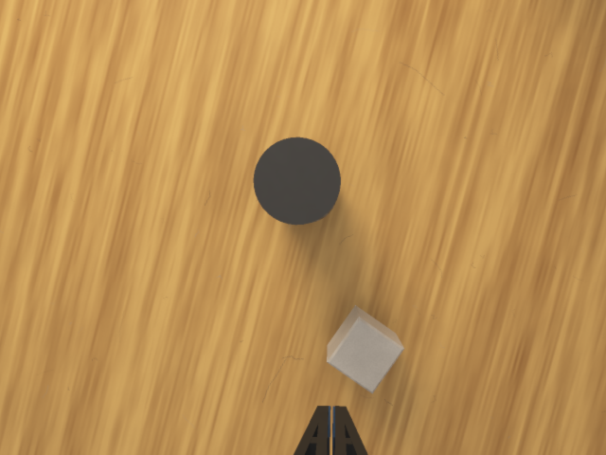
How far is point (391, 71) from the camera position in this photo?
23.3 centimetres

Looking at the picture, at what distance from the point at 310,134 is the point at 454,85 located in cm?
9.3

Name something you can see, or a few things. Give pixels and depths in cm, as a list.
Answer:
- cube (364, 349): 20.8 cm
- cylinder (297, 181): 17.2 cm

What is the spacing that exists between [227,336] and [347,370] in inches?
3.13

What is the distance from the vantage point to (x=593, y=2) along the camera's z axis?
0.224 metres

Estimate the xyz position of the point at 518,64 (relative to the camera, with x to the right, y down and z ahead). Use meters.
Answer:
(0.132, -0.099, 0.228)

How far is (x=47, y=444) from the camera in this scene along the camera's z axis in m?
0.253

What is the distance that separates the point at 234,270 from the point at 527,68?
21.8cm

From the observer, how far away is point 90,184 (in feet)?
0.812

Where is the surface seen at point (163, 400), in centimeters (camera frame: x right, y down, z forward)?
(-8.6, 10.7, 24.8)

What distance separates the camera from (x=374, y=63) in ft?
0.767

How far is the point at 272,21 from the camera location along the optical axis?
237 mm

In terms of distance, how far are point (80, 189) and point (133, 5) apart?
0.116 meters

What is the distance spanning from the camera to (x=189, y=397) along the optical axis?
246 millimetres

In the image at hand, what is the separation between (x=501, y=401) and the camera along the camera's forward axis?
0.233 meters
